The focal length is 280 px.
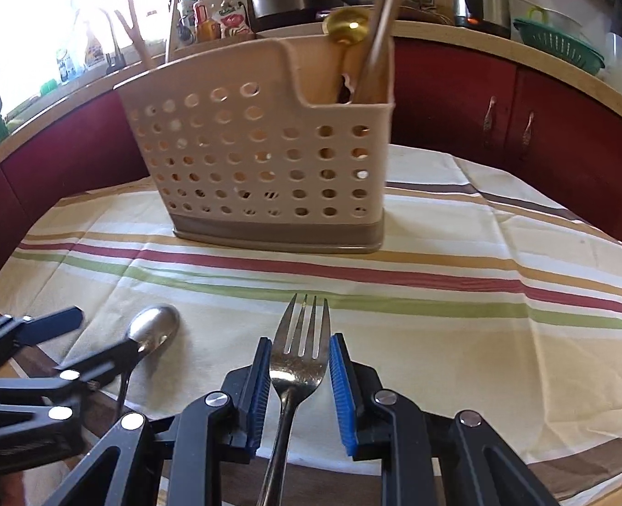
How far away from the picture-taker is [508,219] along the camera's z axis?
0.224 meters

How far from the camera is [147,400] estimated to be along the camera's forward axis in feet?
0.424

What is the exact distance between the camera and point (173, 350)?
15.4 centimetres

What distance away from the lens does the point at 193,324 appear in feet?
0.552

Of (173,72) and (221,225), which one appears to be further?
(221,225)

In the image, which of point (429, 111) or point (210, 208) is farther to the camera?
point (429, 111)

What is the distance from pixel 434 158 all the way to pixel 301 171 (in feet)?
0.863

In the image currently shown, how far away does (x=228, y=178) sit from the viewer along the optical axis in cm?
17.8

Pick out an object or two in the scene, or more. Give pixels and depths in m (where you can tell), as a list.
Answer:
- fork (297, 361): 0.113 m
- gold spoon (347, 26)
- caddy (262, 168): 0.169 m
- wooden utensil (382, 21)

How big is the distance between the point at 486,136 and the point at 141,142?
1.810 ft

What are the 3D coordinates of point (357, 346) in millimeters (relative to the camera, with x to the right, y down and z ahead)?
(27, 52, 151)

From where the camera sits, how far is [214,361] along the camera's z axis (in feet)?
0.487

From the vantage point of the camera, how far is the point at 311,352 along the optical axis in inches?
4.63

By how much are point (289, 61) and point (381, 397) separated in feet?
0.484

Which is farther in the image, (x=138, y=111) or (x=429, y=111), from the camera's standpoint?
(x=429, y=111)

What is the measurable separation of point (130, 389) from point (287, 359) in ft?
0.366

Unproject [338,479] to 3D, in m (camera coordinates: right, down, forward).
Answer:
(0.014, 0.104, 0.099)

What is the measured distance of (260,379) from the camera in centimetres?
8.6
